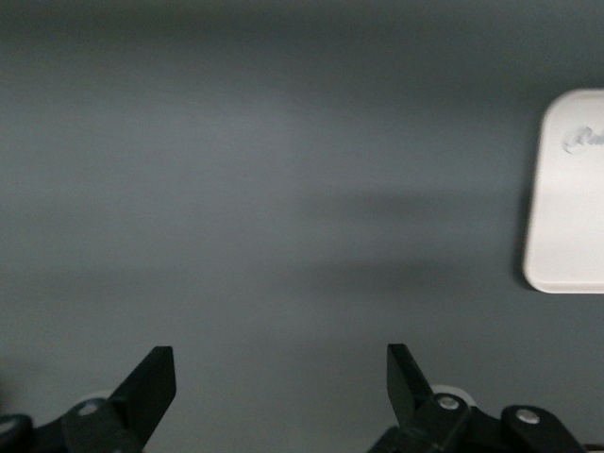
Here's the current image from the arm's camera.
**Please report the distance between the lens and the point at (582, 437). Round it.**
48 centimetres

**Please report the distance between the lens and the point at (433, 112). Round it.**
39 centimetres

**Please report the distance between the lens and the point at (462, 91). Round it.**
39 centimetres

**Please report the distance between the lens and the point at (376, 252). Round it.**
43 centimetres

